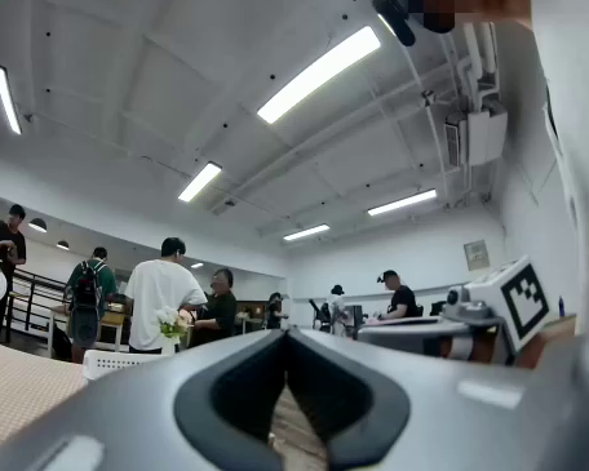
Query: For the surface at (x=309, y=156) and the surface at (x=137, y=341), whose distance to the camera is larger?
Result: the surface at (x=309, y=156)
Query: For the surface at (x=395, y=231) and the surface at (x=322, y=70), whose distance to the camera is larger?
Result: the surface at (x=395, y=231)
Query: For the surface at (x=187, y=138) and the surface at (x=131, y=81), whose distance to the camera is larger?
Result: the surface at (x=187, y=138)
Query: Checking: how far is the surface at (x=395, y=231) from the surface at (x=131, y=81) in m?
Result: 5.70 meters
